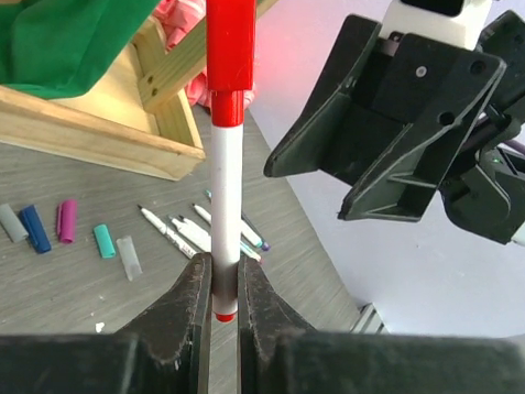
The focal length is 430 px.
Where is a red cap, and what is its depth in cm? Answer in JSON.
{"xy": [230, 10], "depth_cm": 10.2}
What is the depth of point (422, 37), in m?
0.254
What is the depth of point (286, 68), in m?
0.828
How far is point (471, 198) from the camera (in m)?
0.332
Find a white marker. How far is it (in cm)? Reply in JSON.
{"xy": [156, 222], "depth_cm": 46.9}
